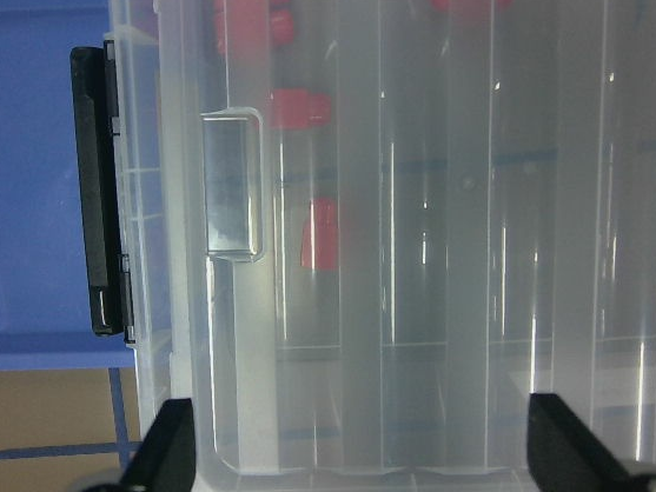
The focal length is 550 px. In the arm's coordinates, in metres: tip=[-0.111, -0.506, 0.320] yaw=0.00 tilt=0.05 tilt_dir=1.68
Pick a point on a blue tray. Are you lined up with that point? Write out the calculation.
Blue tray: pixel (5, 163)
Where the gripper would land: (334, 253)
Gap right in the image ≈ -0.285 m
Gap up in the image ≈ 0.086 m
Image right, in the arm's axes = (cos(yaw), sin(yaw)) = (cos(0.00), sin(0.00)) = (1.000, 0.000)
Image up, in the arm's axes = (-sin(yaw), cos(yaw)) = (0.000, 1.000)
Move = gap right × image right + gap up × image up = -0.285 × (1.000, 0.000) + 0.086 × (0.000, 1.000) = (-0.285, 0.086) m
Target = tip + move = (-0.111, -0.506) + (-0.285, 0.086) = (-0.396, -0.420) m
Length of the move = √((-0.285)² + 0.086²) = 0.298 m
Lined up (within 0.02 m)? 0.298 ≥ 0.02, so no
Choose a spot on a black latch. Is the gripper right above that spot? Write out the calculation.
Black latch: pixel (99, 191)
Where the gripper would land: (334, 253)
Gap right in the image ≈ -0.142 m
Gap up in the image ≈ 0.062 m
Image right, in the arm's axes = (cos(yaw), sin(yaw)) = (cos(0.00), sin(0.00)) = (1.000, 0.000)
Image up, in the arm's axes = (-sin(yaw), cos(yaw)) = (0.000, 1.000)
Move = gap right × image right + gap up × image up = -0.142 × (1.000, 0.000) + 0.062 × (0.000, 1.000) = (-0.142, 0.062) m
Target = tip + move = (-0.111, -0.506) + (-0.142, 0.062) = (-0.253, -0.444) m
Length of the move = √((-0.142)² + 0.062²) = 0.155 m
Lined up (within 0.02 m)? 0.155 ≥ 0.02, so no
